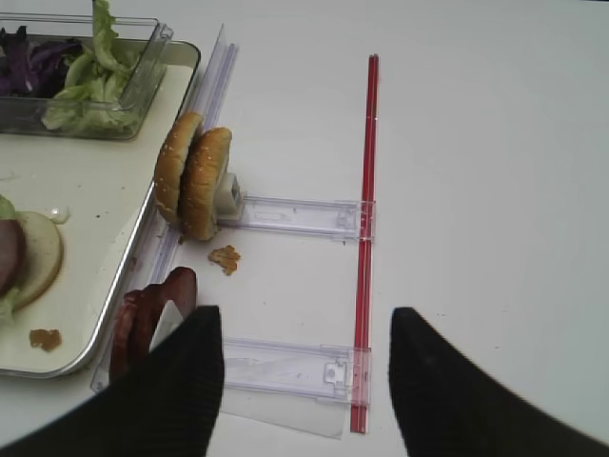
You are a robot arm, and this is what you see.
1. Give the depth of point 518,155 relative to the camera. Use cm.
Depth: 43.9cm.
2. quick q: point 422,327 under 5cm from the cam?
no
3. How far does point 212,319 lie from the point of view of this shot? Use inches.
Close to 4.3in.
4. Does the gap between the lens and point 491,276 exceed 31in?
no
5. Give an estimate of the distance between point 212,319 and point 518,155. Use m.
My estimate is 0.405m.
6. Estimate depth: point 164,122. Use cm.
Approximately 47.0cm.
